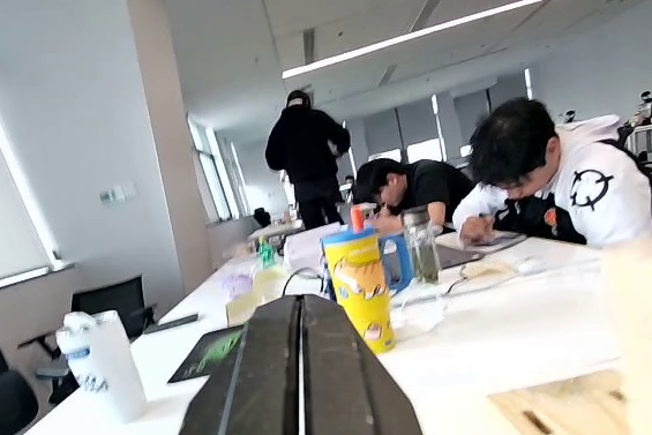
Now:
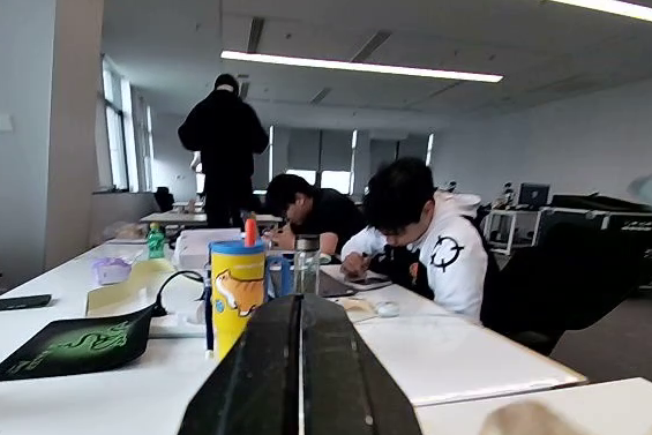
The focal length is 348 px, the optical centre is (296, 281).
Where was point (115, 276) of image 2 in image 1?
[242, 288]
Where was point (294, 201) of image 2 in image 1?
[387, 182]
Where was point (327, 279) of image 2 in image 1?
[444, 250]
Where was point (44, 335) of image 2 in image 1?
[201, 344]
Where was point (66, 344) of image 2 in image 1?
[220, 350]
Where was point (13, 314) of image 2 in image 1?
[175, 330]
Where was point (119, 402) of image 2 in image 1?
hidden
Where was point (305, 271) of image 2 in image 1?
[419, 246]
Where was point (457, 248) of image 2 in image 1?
[604, 179]
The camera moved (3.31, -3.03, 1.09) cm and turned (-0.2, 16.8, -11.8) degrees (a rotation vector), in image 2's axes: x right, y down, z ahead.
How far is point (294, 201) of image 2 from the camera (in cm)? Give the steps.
Match in image 1: (387, 182)
Lens distortion: small
Corrected for the turn = (387, 182) rotated by (0.2, -16.8, 11.8) degrees = (301, 194)
Shift in x = 301 - 294 = 7 px, too small to triangulate
Depth by eye ≈ 165.8 cm
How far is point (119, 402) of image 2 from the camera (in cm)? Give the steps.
Match in image 1: hidden, so can't triangulate
Depth by eye ≈ 47.7 cm
